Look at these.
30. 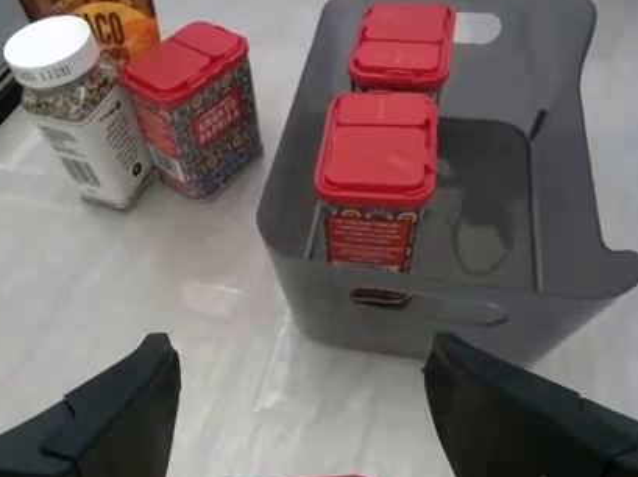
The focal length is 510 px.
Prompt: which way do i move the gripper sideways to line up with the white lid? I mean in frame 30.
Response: left

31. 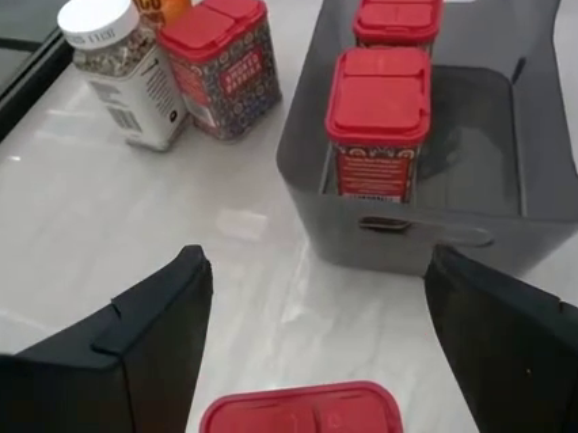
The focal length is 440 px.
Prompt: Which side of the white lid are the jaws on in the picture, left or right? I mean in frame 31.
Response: right

